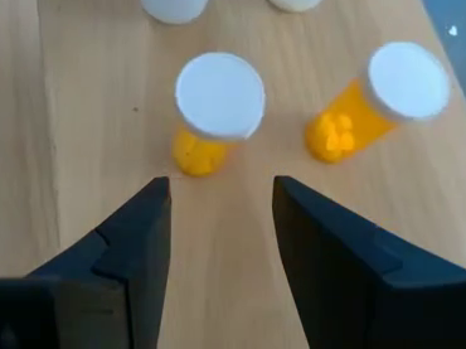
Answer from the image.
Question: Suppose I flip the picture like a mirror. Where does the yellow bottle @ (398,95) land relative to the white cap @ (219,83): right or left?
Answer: Left.

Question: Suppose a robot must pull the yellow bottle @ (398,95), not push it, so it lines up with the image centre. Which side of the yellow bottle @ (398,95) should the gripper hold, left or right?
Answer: Left.

